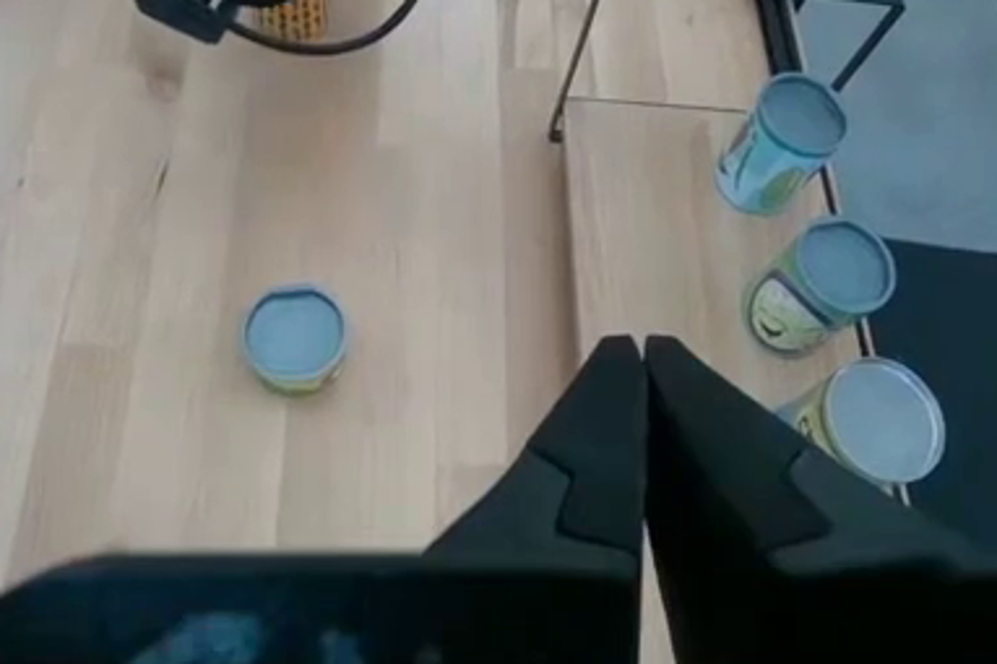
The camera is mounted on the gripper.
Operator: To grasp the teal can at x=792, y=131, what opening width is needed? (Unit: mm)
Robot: Roughly 57 mm.
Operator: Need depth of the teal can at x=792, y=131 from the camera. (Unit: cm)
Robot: Roughly 55.3 cm.
